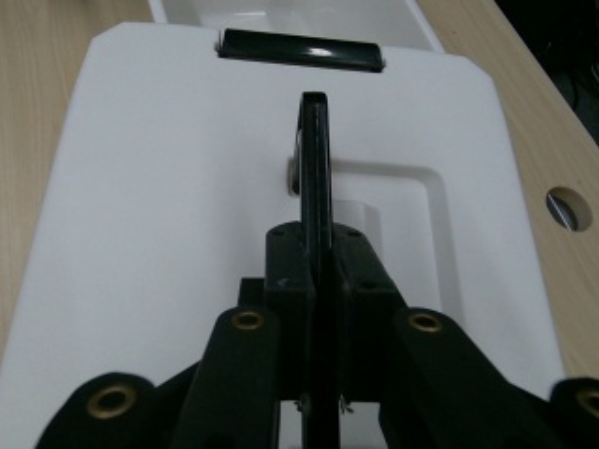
**Guess how far the spot at [588, 77] is from the lens. [m] Roughly is fine. Use a full sentence.**
The distance between the camera and the spot at [588, 77] comes out to 1.67m.

**Distance between the spot at [588, 77] and the spot at [193, 38] please
[m] Roughly is fine. Use a full sentence.**
The 3D distance between the spot at [588, 77] and the spot at [193, 38] comes to 1.97m.

**What's the length of the vector from the spot at [581, 259] to the spot at [23, 77], in m? Roughly is fine. Use a full sentence.**
The segment joining the spot at [581, 259] and the spot at [23, 77] has a length of 0.54m.

**Give the 3D distance separating the spot at [94, 173] and the spot at [478, 210]. [m] Roughly is fine. Use a full sentence.**
The distance of the spot at [94, 173] from the spot at [478, 210] is about 0.13m.

**Tell me which of the spot at [94, 173] and the spot at [193, 38] sits nearer to the lens. Use a full sentence.**
When the spot at [94, 173] and the spot at [193, 38] are compared by distance to the camera, the closer is the spot at [94, 173].

